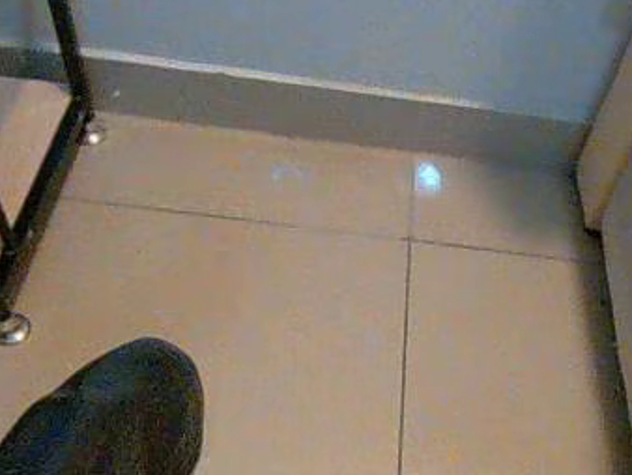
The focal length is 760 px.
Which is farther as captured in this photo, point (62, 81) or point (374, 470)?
point (62, 81)

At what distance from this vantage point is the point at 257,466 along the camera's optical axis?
820 mm

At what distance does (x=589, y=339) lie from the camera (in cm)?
92.5

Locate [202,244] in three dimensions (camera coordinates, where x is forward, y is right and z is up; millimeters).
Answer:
(1009, -144, -11)

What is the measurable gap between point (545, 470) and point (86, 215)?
66.9 centimetres

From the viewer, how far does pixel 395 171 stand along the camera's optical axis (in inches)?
44.00

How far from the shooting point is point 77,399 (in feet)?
0.264

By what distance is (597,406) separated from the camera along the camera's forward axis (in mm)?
867

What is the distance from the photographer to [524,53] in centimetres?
102.0

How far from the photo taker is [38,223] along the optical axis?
3.210ft

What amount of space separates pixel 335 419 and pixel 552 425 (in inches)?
10.03

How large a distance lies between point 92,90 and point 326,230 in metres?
0.408

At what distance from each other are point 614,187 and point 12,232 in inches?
28.77

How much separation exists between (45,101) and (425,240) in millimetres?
559

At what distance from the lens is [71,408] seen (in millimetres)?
79

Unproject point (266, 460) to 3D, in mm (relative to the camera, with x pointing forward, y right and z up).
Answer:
(822, -53, -246)

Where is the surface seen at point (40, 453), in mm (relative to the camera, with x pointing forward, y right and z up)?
(71, -25, -20)

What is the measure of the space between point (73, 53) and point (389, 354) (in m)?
0.583

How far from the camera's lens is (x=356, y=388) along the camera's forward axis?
87.7 cm
